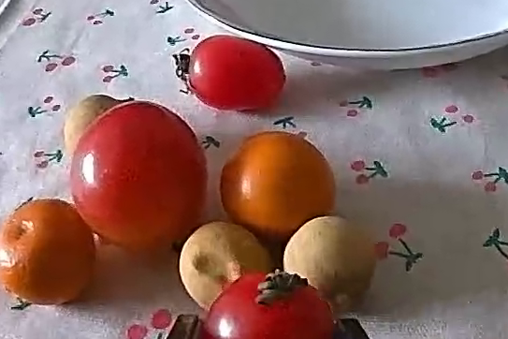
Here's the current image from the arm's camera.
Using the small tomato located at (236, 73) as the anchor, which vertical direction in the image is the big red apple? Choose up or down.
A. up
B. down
B

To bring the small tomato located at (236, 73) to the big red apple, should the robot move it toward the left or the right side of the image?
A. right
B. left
B

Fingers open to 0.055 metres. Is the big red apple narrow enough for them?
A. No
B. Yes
B

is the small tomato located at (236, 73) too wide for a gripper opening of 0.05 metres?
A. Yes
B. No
B

